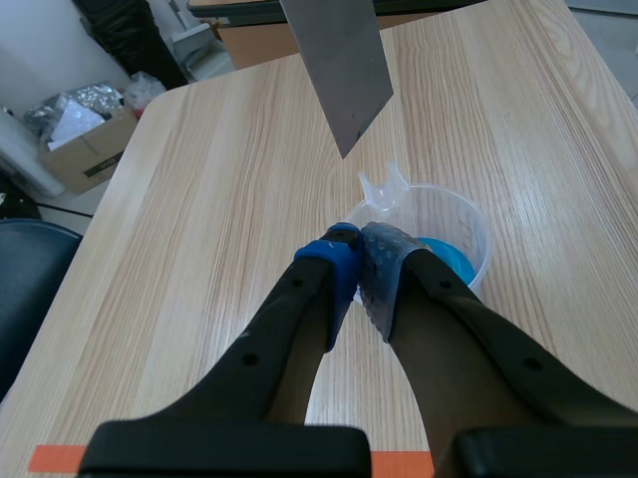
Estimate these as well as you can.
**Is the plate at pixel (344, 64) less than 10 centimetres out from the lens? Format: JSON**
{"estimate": false}

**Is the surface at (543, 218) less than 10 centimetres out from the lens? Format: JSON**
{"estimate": false}

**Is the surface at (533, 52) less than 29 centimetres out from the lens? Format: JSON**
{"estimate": false}

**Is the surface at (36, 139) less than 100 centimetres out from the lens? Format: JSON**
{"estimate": false}

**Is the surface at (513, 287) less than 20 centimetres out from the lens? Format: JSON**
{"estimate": false}

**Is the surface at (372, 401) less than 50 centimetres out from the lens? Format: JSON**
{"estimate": true}

